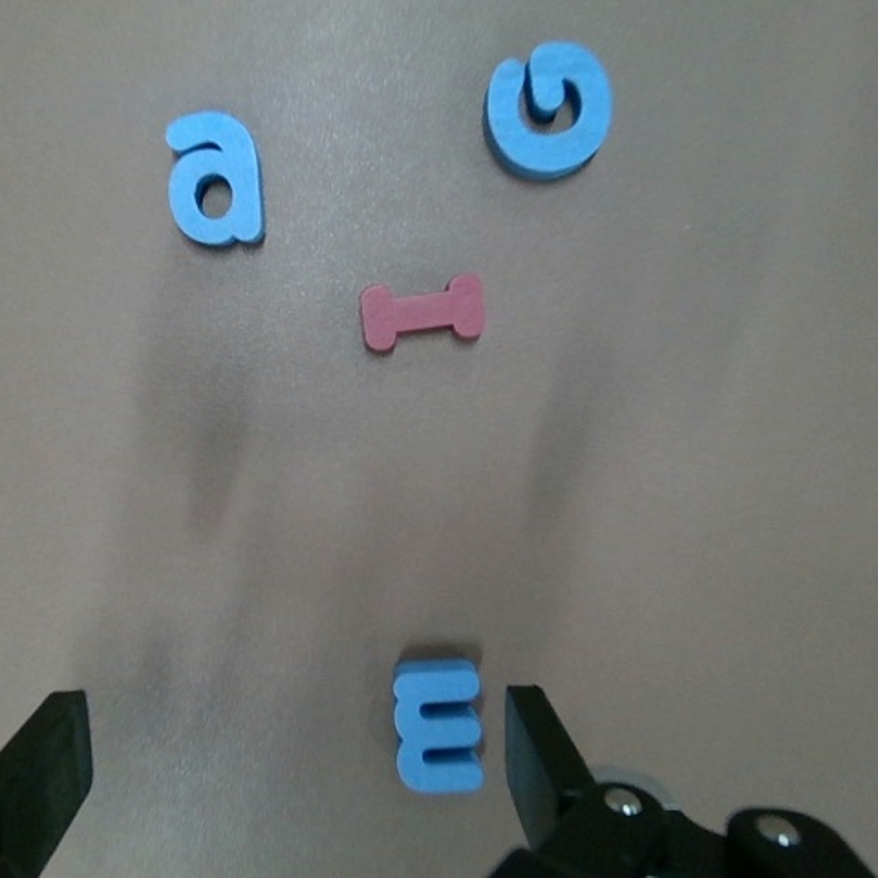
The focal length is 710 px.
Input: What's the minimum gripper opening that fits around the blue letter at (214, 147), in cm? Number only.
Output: 2.3
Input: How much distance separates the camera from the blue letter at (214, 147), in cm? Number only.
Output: 18.3
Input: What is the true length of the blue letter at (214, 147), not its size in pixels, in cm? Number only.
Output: 3.3
